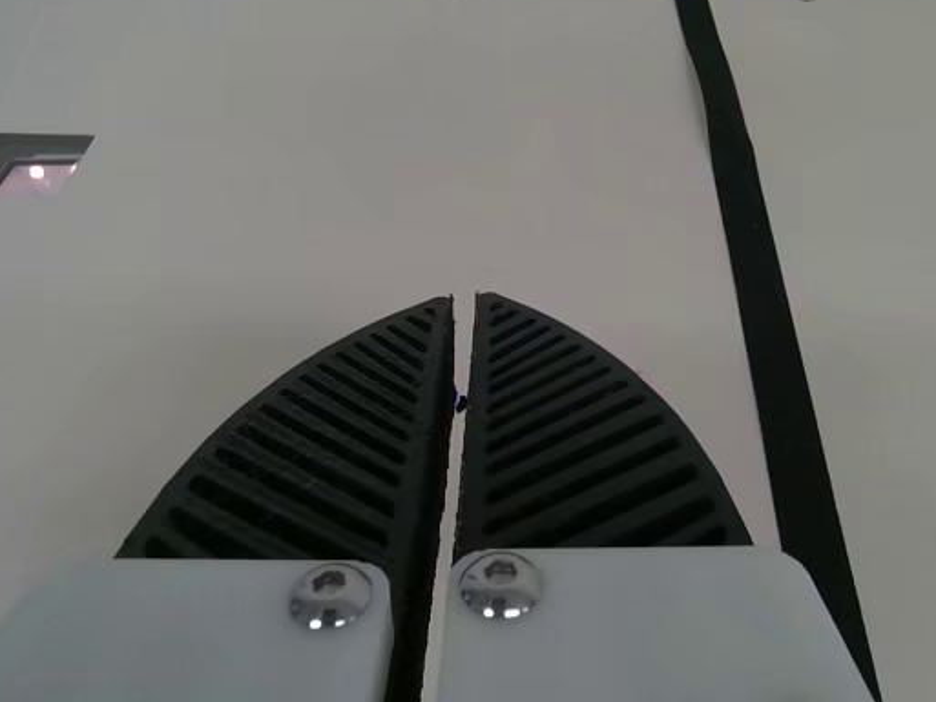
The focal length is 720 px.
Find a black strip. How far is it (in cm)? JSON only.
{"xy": [809, 531], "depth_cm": 28.0}
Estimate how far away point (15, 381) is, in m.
0.318
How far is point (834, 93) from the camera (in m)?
0.451
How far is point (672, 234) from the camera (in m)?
0.377
